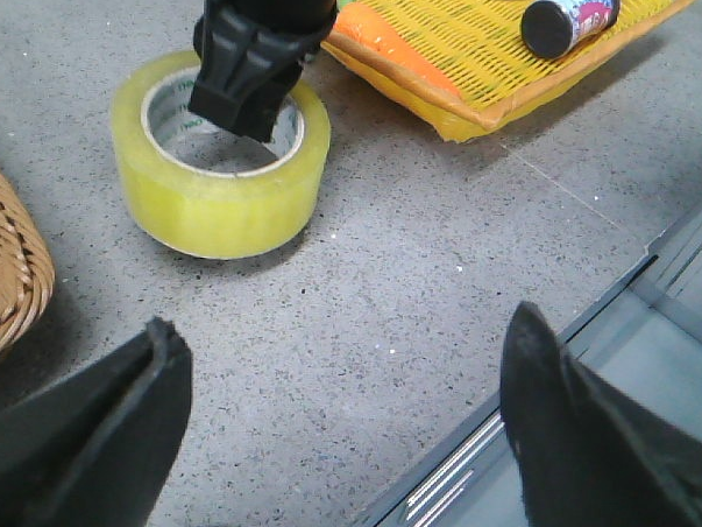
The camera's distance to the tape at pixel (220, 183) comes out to 282 mm.
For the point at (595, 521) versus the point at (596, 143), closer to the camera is the point at (595, 521).
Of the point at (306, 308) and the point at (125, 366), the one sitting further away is the point at (306, 308).
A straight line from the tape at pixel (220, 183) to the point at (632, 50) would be 408 mm long.
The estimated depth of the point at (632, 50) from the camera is 498 mm.
